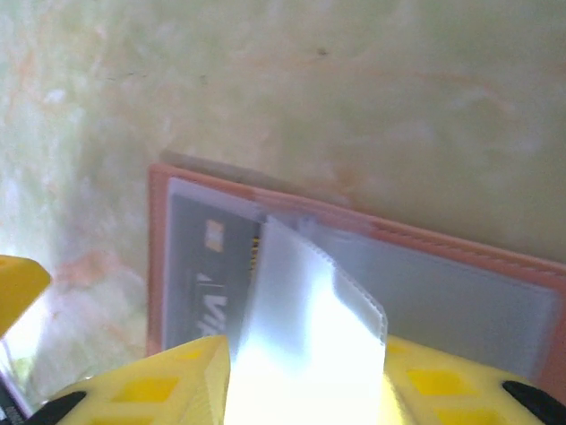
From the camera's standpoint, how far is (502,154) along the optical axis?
0.08 metres

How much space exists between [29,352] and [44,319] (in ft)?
0.20

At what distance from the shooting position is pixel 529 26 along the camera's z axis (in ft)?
0.25

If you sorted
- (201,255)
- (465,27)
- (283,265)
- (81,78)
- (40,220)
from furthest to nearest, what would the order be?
(40,220) > (81,78) > (201,255) > (283,265) > (465,27)

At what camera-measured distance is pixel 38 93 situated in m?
0.22

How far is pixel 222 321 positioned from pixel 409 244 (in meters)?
0.08

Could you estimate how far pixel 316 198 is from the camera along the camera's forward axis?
4.43 inches

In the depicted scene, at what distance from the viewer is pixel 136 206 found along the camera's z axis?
0.17 meters

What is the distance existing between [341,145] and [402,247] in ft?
0.11

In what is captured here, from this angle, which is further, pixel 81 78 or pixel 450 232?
pixel 81 78

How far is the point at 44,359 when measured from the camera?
277mm

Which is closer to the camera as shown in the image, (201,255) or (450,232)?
(450,232)

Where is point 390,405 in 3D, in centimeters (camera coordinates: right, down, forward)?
(2.0, 3.6, 6.5)

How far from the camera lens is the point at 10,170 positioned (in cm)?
26.9

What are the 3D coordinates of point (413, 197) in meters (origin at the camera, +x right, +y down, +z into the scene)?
(0.036, -0.004, 0.095)

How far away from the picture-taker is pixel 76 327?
234 millimetres

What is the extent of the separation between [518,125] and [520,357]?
55 millimetres

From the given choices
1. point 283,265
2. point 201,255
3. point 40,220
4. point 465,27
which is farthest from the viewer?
point 40,220

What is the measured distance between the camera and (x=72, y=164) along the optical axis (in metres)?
0.21

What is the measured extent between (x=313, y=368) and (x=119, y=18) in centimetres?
17.3

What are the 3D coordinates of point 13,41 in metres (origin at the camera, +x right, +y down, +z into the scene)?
(-0.182, -0.115, 0.235)

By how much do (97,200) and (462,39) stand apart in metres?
0.19
